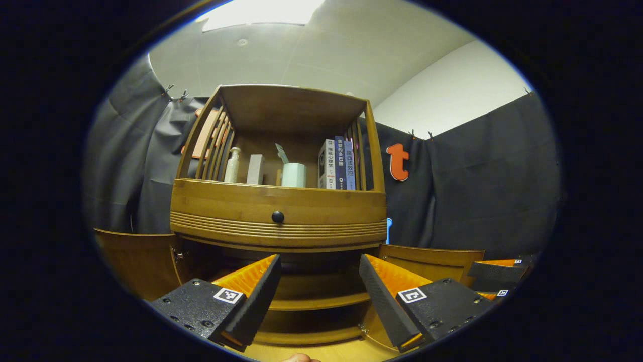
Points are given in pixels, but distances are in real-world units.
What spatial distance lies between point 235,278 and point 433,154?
130.8cm

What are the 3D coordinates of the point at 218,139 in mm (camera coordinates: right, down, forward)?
(-559, -270, 704)

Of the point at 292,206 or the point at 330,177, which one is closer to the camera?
the point at 292,206

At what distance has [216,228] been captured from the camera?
0.268 m

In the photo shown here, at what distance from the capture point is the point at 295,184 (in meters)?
0.489

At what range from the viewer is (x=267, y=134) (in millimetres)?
736

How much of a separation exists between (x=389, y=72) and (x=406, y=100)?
17.75 inches

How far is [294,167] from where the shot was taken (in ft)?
1.633

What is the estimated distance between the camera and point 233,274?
0.088 m

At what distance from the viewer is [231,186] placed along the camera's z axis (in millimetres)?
300

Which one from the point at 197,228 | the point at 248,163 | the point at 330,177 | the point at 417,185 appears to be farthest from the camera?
the point at 417,185

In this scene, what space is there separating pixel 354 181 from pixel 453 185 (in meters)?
0.766

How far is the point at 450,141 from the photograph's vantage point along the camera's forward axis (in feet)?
2.770

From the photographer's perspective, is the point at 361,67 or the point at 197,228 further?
the point at 361,67

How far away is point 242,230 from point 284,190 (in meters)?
0.129

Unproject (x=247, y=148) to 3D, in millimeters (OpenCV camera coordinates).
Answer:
(-361, -193, 700)

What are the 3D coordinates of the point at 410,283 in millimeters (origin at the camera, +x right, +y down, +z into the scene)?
(59, 76, 76)

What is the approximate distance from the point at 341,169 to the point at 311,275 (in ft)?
1.580

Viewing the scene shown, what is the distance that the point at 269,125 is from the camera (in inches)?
26.41

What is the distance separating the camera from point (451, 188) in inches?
31.30

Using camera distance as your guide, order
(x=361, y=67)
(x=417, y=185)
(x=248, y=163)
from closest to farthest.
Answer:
(x=248, y=163) < (x=417, y=185) < (x=361, y=67)

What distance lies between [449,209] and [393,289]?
104.9 centimetres
